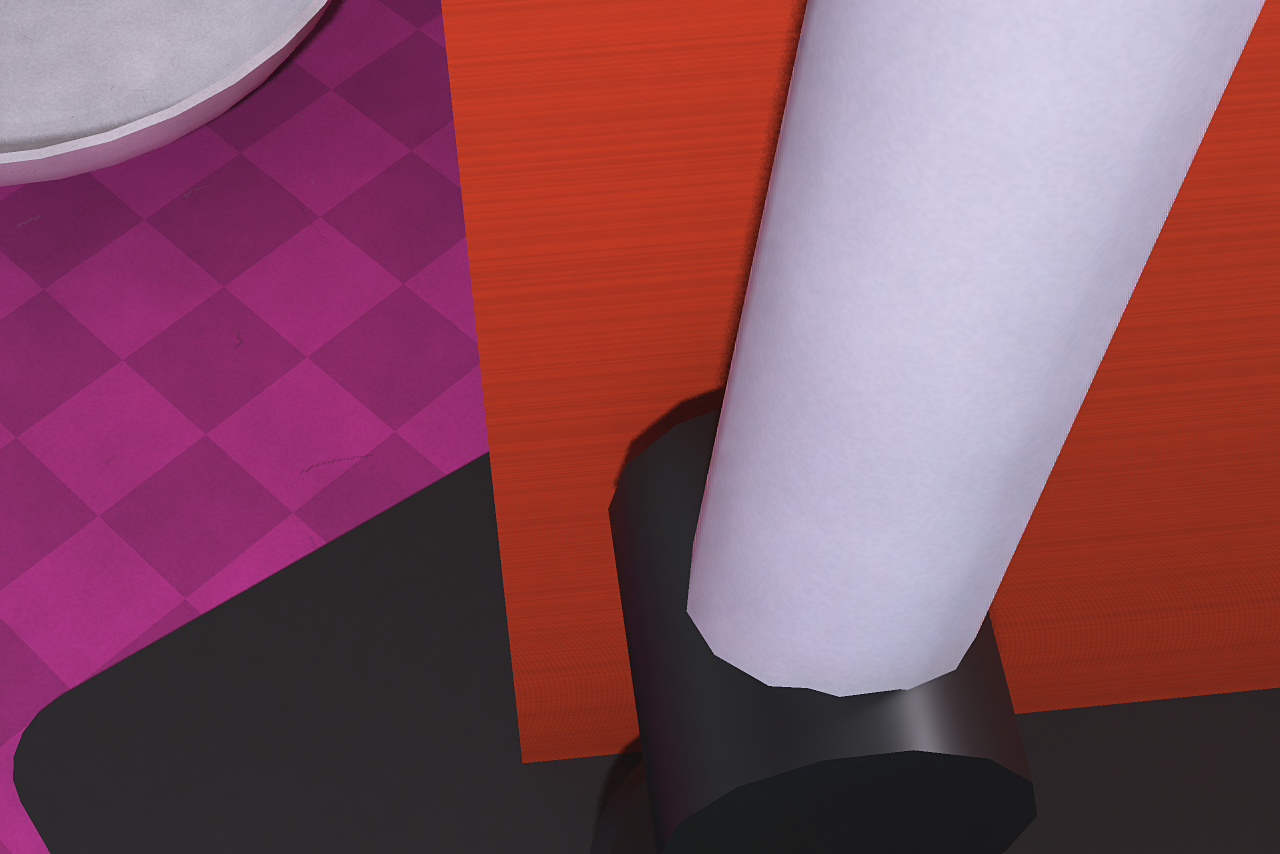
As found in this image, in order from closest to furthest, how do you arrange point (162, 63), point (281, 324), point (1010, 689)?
point (1010, 689) → point (281, 324) → point (162, 63)

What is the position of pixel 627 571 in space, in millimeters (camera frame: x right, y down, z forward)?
(-2, 21, 296)

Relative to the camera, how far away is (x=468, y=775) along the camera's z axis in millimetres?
410

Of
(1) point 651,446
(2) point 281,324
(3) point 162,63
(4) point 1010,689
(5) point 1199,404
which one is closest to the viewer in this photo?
(1) point 651,446

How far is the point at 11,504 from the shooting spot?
449mm

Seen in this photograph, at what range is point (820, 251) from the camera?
203 millimetres

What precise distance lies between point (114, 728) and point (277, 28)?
0.615ft

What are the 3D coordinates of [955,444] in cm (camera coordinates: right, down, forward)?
(3.4, 0.2, 21.6)

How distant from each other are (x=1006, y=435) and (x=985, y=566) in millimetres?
32

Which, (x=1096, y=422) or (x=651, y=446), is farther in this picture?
(x=1096, y=422)

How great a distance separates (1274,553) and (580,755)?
141mm

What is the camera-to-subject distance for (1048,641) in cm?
39.4

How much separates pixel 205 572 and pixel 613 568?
12.4 cm

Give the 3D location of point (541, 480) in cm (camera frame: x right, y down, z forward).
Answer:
(-1.6, 0.9, 32.8)

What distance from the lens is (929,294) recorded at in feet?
0.648

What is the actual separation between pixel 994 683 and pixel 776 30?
0.092 m

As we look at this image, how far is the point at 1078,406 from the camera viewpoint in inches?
9.02

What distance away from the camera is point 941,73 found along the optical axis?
17.6cm

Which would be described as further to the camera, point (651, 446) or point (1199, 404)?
point (1199, 404)

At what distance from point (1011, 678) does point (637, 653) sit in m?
0.139

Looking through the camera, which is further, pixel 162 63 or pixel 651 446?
pixel 162 63

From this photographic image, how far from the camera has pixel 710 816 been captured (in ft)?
0.874

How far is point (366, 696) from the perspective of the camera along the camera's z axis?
0.421 metres
